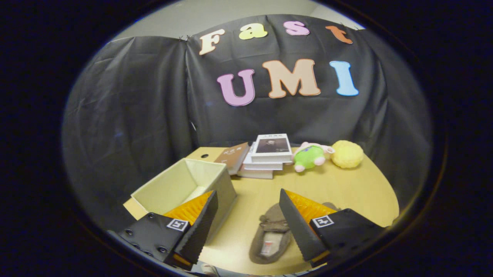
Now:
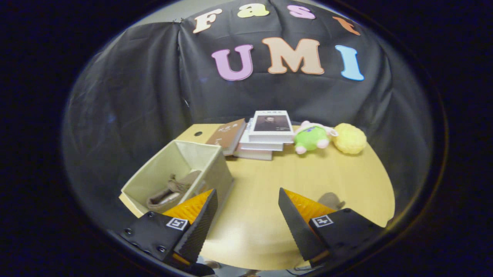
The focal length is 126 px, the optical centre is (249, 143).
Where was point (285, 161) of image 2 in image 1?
[285, 179]
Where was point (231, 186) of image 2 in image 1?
[234, 201]
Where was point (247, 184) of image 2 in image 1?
[249, 199]
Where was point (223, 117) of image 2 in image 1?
[228, 142]
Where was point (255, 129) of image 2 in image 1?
[257, 151]
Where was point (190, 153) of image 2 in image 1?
[197, 170]
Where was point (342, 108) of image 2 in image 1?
[340, 126]
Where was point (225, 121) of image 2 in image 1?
[230, 145]
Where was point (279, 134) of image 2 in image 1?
[279, 155]
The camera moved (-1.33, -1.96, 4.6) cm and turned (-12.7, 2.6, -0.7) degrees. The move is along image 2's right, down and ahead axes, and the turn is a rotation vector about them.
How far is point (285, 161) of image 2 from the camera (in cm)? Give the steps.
Match in image 1: (285, 179)
Lens distortion: too large to triangulate
Estimated depth ~ 43.8 cm
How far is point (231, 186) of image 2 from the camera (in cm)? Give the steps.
Match in image 1: (234, 201)
Lens distortion: too large to triangulate
Estimated depth ~ 38.3 cm
